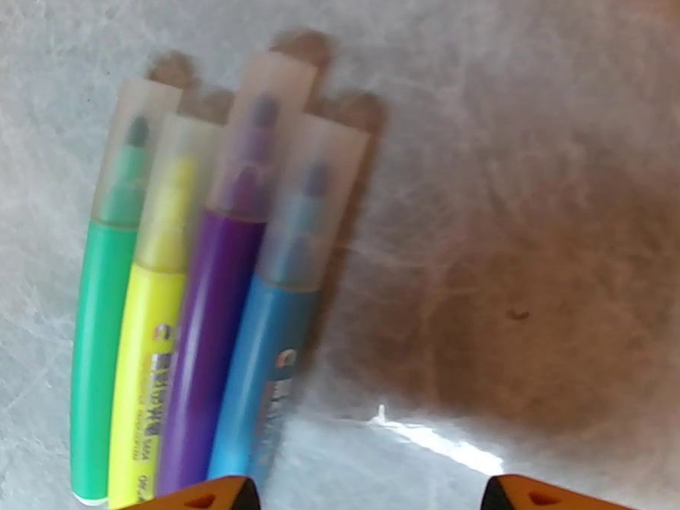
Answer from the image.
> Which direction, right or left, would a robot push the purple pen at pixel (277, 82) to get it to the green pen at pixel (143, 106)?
left
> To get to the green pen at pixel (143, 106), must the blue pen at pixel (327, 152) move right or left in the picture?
left
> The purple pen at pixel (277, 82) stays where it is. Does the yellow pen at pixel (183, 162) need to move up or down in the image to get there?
up
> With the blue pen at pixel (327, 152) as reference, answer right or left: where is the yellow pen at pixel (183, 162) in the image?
left
